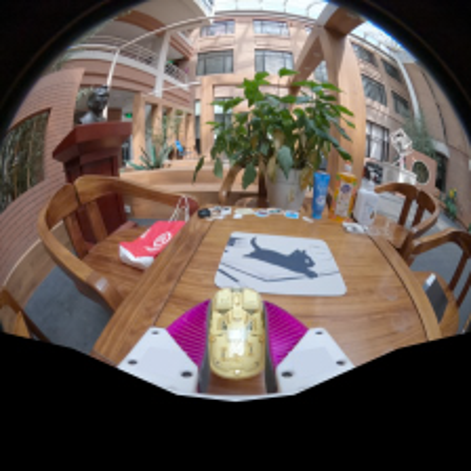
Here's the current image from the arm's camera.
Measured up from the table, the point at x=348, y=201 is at 0.083 m.
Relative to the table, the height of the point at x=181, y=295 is 0.000 m.
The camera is 0.241 m above the table.
